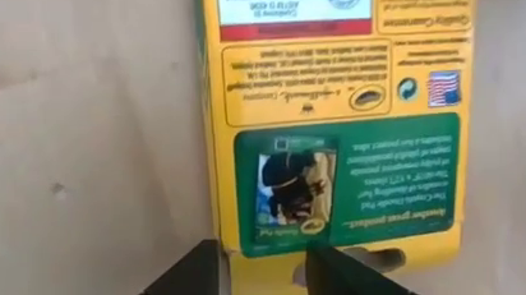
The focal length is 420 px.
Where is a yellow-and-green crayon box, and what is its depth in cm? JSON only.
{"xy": [337, 36], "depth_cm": 9.8}
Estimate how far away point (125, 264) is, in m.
0.11
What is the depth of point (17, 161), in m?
0.10
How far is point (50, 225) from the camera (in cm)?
10.9
